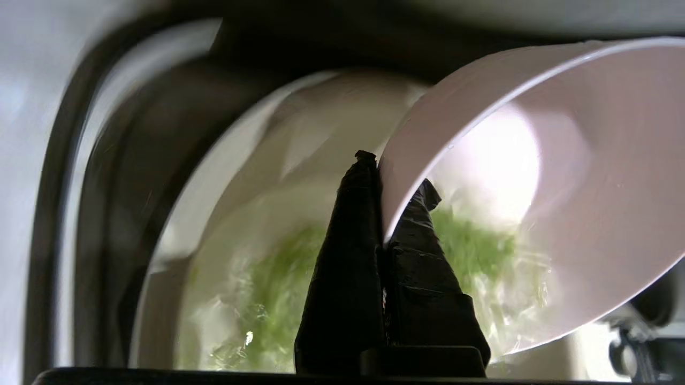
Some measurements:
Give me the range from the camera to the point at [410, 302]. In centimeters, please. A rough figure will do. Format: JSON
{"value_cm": 8}

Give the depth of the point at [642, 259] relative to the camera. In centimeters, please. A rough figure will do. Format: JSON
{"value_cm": 15}

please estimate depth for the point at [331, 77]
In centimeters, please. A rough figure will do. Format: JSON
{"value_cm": 20}

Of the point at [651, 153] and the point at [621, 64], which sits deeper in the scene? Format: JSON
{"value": "point at [651, 153]"}

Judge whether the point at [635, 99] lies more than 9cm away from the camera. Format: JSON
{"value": true}

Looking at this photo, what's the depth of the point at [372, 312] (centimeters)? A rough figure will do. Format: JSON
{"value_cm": 8}

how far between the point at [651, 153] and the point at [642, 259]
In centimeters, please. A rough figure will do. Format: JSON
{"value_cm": 5}

